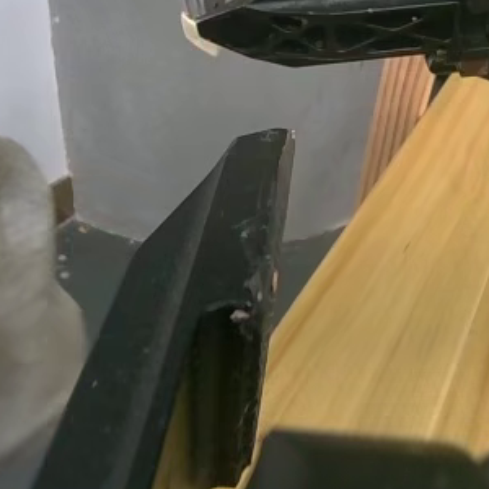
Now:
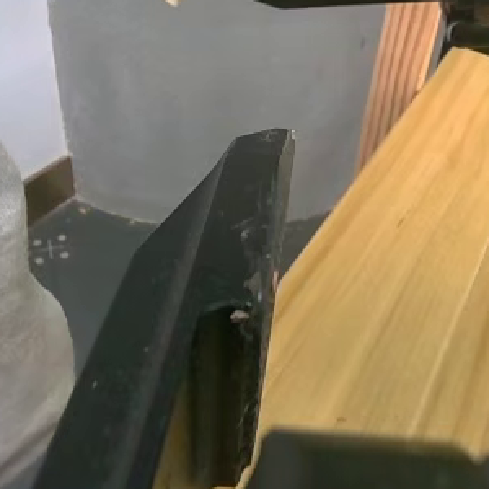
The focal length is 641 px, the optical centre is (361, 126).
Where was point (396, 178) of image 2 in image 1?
[401, 203]
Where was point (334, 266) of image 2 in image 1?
[343, 291]
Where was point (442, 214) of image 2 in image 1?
[446, 239]
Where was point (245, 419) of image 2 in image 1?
on the gripper
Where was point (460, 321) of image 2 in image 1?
[466, 346]
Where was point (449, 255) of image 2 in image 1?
[454, 279]
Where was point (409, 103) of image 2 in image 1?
[412, 128]
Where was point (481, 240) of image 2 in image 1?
[485, 264]
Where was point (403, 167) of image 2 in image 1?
[407, 192]
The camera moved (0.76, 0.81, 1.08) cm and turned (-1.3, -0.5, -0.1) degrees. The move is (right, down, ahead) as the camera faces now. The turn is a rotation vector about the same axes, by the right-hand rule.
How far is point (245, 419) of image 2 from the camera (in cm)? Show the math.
Match in image 1: it moves with the camera, so can't triangulate
Depth ~ 6.7 cm
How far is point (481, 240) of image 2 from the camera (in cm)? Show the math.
Match in image 1: (485, 264)
Lens distortion: small
With the camera's turn undone = (485, 264) rotated by (1.3, 0.5, 0.1) degrees = (490, 249)
Parallax in x = 490 - 481 = 9 px, too small to triangulate
Depth ~ 40.9 cm
